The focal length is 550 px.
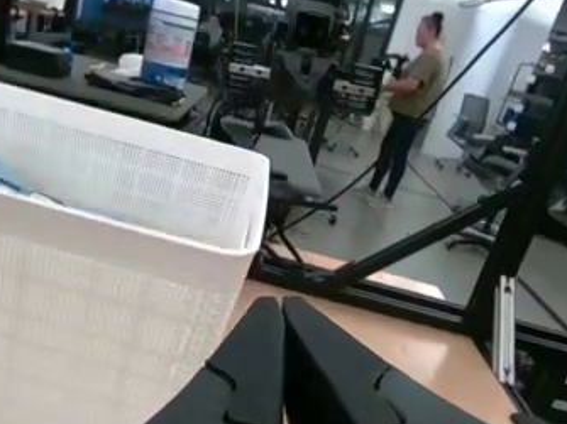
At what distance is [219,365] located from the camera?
0.240ft

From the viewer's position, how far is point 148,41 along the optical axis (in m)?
1.25

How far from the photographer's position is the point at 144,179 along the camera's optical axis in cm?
58.2

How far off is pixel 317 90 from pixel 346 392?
0.59 m

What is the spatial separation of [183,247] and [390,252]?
1.837 feet

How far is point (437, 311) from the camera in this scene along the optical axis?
864 mm

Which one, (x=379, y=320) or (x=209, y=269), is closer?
(x=209, y=269)

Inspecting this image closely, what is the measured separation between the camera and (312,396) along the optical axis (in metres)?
0.08

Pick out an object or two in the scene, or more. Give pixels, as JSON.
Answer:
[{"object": "person", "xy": [413, 97]}]

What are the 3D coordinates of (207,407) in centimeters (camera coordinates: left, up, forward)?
(0.9, -2.3, 6.3)

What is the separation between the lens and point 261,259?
839 millimetres

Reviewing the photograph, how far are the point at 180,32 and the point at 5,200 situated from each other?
1.04m

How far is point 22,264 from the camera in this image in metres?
0.31

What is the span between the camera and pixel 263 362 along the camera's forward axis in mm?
76

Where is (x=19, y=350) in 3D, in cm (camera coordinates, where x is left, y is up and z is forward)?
(17.1, -9.0, 33.7)

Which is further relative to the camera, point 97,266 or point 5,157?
point 5,157

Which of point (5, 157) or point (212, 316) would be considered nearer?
point (212, 316)

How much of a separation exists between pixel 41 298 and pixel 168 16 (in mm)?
1052
